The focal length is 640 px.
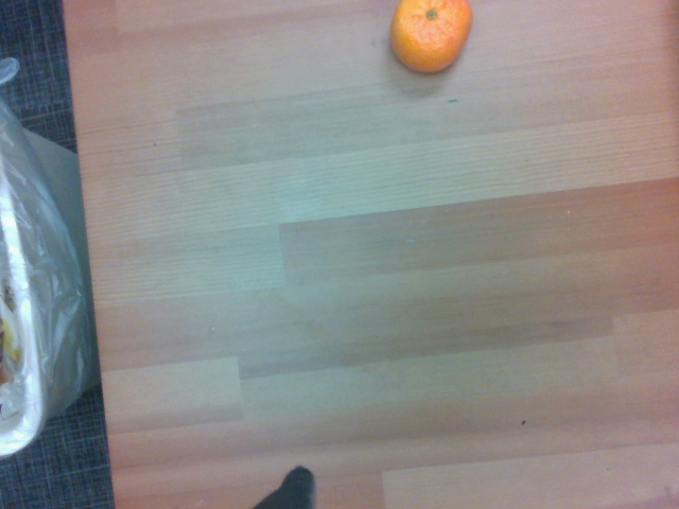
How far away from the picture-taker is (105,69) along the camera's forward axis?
437mm

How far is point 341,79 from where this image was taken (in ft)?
1.424

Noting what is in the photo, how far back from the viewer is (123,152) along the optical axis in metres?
0.434

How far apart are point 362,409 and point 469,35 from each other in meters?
0.259

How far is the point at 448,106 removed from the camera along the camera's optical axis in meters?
0.432

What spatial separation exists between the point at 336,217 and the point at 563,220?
0.150m

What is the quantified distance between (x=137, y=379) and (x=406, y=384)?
177 mm

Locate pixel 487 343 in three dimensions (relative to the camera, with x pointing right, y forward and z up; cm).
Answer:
(9.7, 42.2, -5.7)

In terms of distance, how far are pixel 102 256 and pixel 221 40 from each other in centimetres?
16.5

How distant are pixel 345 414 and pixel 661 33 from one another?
1.077 ft

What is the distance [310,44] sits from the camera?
0.435 metres

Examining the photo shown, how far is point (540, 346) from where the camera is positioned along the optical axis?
0.422 metres

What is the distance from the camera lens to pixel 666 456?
415 mm

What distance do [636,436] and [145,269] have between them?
33.7cm

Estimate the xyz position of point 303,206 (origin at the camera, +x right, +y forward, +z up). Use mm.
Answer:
(-23, 430, 33)

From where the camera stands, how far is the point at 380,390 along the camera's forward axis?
42.2 cm

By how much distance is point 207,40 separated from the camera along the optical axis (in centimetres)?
43.6

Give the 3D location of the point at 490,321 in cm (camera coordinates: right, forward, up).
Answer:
(10.0, 42.3, -4.3)
